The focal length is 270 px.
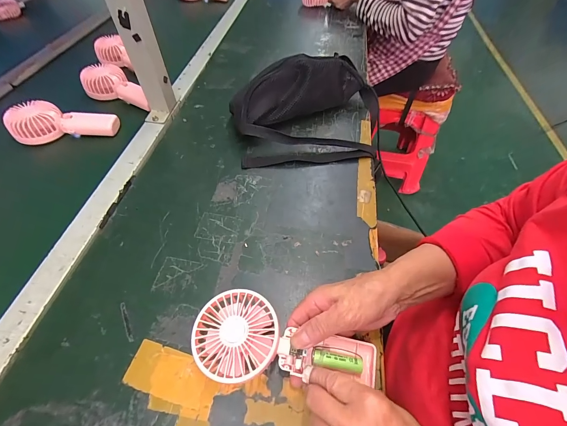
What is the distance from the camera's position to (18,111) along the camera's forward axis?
457 mm

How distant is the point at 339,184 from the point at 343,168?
0.044 meters

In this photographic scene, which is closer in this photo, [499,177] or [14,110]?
[14,110]

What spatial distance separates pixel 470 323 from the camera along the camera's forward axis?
0.237m

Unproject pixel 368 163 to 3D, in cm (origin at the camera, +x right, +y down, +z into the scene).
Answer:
(14.8, -8.5, 47.8)

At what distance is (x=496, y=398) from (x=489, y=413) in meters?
0.010

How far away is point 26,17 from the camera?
0.813m

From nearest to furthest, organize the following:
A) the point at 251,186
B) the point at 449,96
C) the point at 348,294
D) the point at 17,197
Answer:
the point at 348,294 < the point at 251,186 < the point at 17,197 < the point at 449,96

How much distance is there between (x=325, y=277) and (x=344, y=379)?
0.140 meters

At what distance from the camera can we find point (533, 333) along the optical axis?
0.611 feet

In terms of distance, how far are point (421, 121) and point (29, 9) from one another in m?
1.345

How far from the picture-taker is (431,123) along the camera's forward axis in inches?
42.62

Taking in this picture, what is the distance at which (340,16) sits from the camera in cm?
87.4

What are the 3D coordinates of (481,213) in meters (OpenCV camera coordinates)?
(0.247, 0.001, 0.344)

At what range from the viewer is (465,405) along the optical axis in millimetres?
250

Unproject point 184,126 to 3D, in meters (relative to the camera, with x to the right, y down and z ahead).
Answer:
(-0.195, -0.169, 0.537)

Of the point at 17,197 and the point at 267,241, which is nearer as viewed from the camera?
the point at 267,241

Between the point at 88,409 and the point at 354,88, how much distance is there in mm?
631

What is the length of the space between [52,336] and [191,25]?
100.8 cm

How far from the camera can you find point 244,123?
1.580ft

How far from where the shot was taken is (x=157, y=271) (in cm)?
36.0

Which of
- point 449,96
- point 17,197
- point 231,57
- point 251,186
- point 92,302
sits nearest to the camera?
point 92,302

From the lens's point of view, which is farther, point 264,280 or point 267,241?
point 267,241
